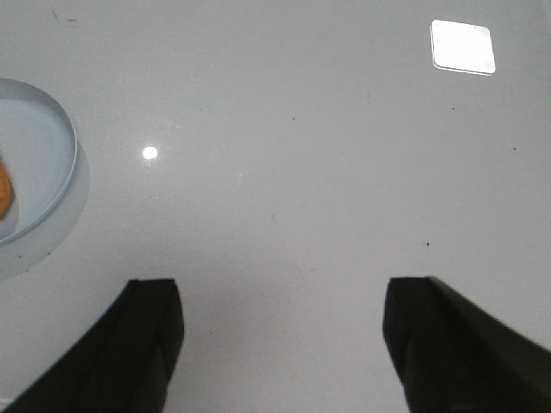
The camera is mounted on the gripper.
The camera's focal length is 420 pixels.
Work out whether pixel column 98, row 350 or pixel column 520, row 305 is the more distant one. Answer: Pixel column 520, row 305.
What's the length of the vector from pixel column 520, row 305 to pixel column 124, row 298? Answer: Around 39.2 cm.
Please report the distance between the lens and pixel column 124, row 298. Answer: Around 10.2 cm.
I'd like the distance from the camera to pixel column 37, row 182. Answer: Around 39.2 cm.
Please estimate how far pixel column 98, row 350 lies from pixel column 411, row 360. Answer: Around 6.5 cm.
